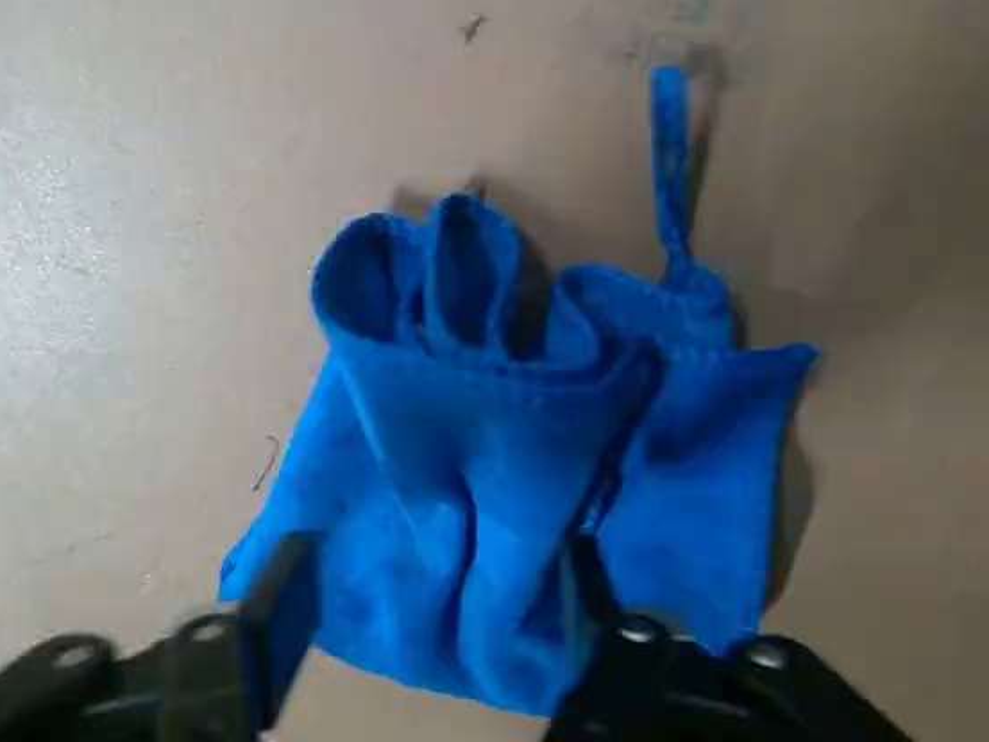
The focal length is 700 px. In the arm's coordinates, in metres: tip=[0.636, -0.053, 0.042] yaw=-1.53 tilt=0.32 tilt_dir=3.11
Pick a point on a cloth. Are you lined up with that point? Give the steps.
Cloth: at (496, 422)
Going straight down, the gripper lands at: (445, 540)
Offset right in the image ≈ 0.011 m
Offset up in the image ≈ 0.036 m
Image right, in the arm's axes = (cos(yaw), sin(yaw)) = (cos(-1.53), sin(-1.53)) = (0.041, -0.999)
Image up, in the arm's axes = (-sin(yaw), cos(yaw)) = (0.999, 0.041)
Move = offset right * image right + offset up * image up = 0.011 * (0.041, -0.999) + 0.036 * (0.999, 0.041) = (0.036, -0.010) m
Goal = tip + move = (0.636, -0.053) + (0.036, -0.010) = (0.672, -0.063) m
Length of the move = sqrt(0.036^2 + (-0.010)^2) = 0.037 m
Lined up (within 0.02 m)? 0.037 >= 0.02, so no
